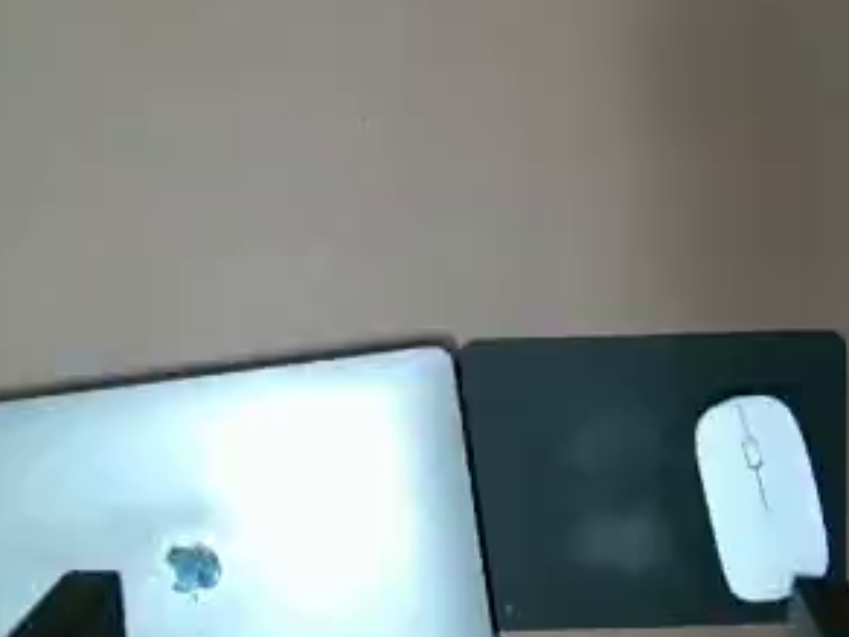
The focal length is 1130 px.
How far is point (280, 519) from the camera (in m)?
0.604
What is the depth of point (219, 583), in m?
0.607
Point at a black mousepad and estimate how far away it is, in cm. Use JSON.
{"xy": [582, 426], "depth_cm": 60.7}
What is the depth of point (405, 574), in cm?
60.8
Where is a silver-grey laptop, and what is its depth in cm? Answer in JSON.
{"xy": [277, 513], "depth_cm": 60.4}
